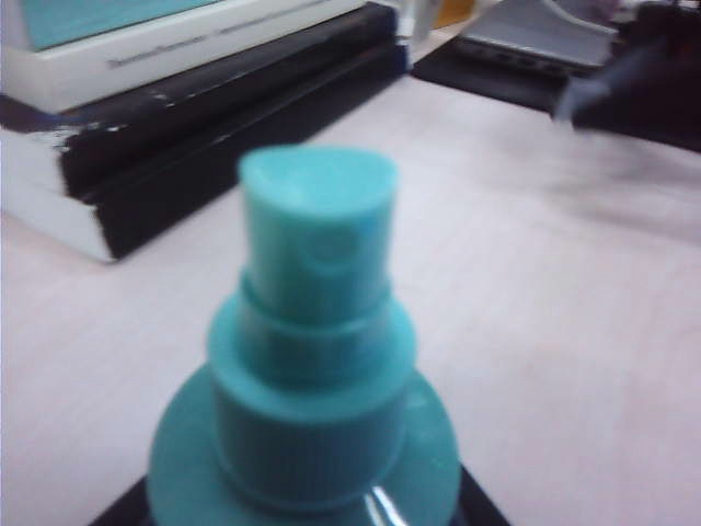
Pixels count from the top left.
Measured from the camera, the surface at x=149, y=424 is 149 mm away.
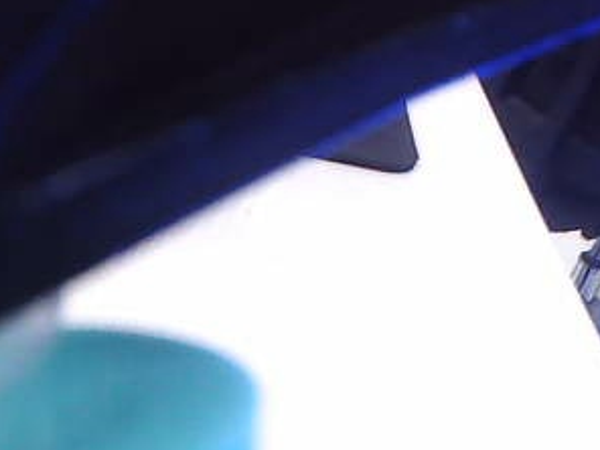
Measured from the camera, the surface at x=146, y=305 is 233 mm away.
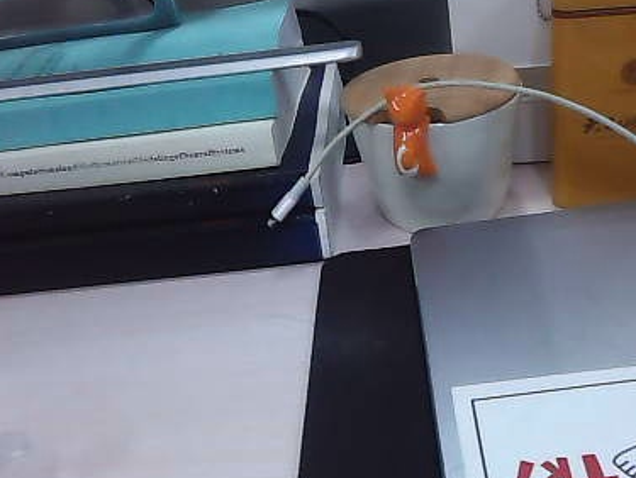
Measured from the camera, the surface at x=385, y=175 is 435 mm away.
